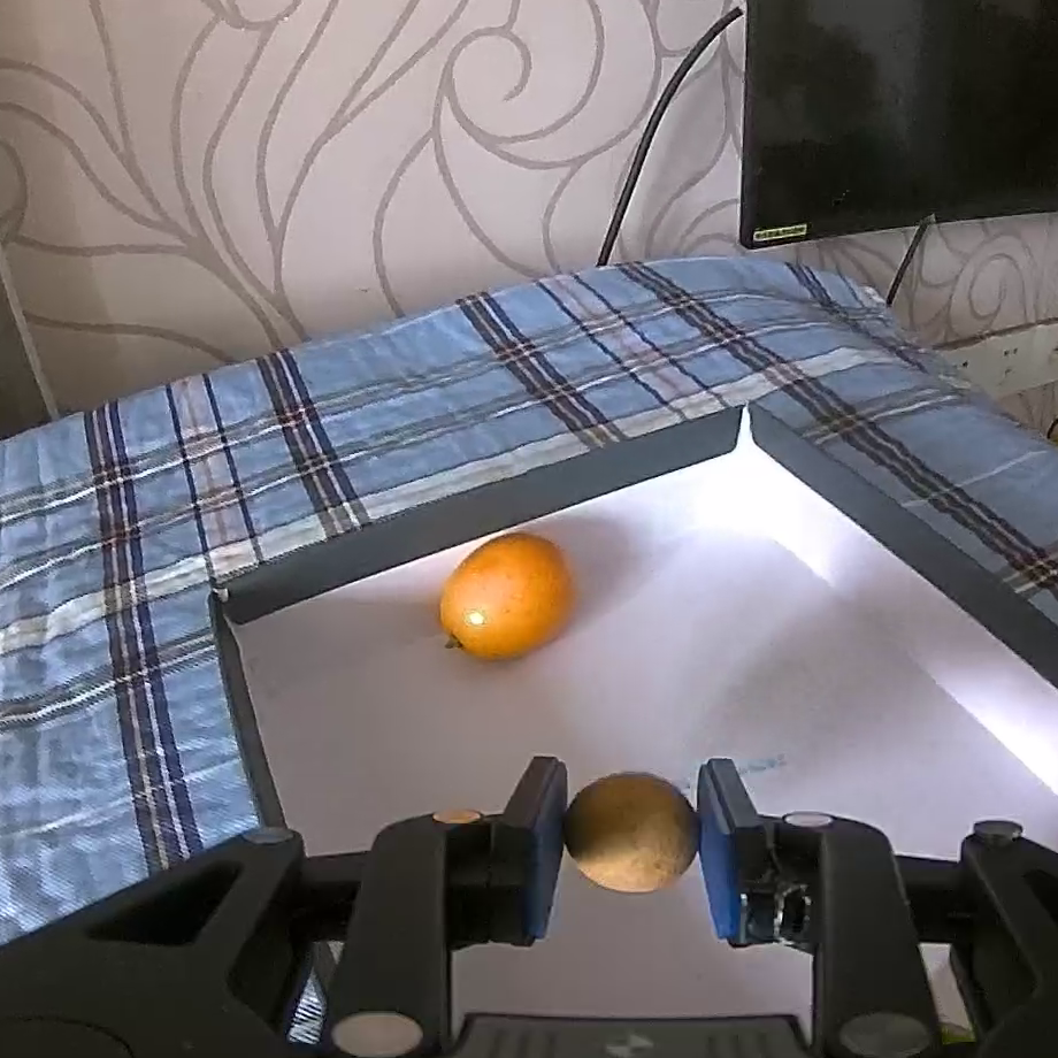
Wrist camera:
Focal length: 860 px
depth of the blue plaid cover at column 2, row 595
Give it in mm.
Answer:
The camera is 263 mm from the blue plaid cover at column 2, row 595.
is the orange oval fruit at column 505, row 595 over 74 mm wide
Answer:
Nope.
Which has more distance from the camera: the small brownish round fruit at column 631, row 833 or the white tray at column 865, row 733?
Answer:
That's the white tray.
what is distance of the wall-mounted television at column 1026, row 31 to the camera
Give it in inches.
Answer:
That's 20.1 in.
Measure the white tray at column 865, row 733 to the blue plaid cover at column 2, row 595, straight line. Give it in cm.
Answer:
Approximately 30.5 cm.
